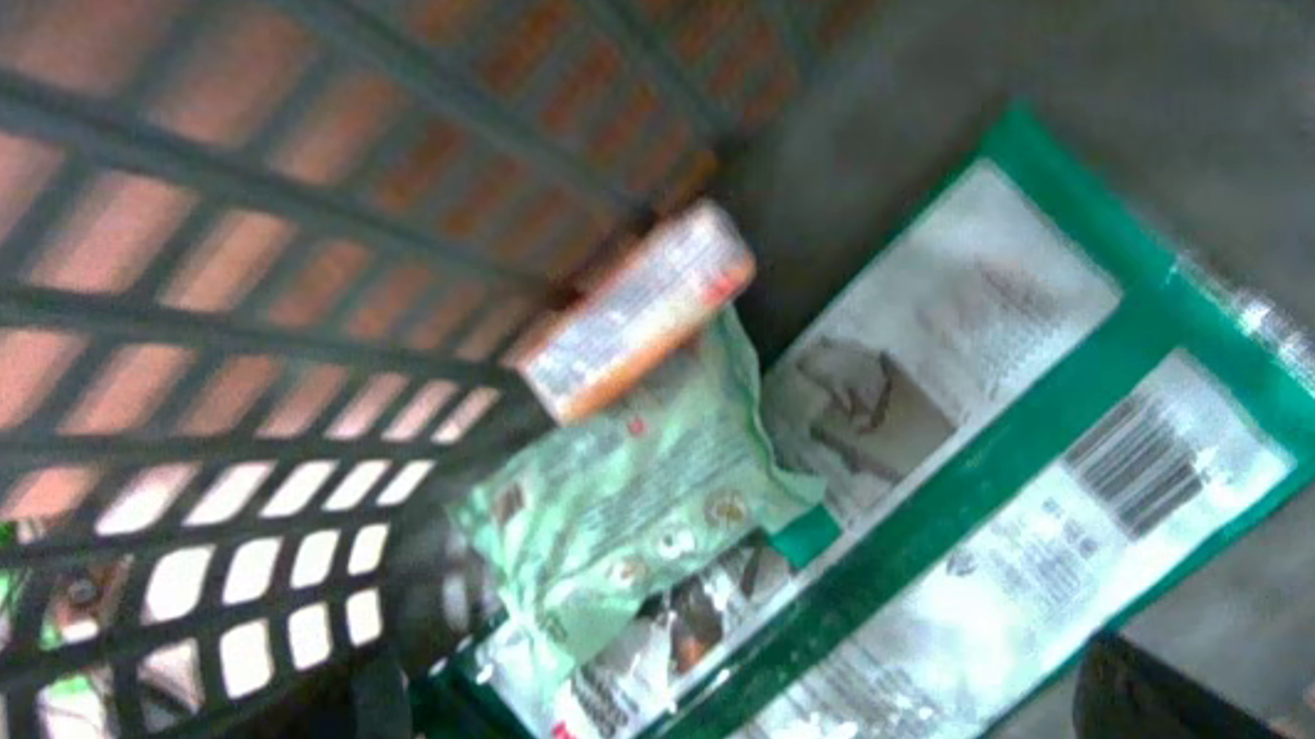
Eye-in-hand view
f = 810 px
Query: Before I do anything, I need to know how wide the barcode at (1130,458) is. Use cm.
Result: 3.3
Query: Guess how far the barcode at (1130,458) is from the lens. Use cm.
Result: 24.1
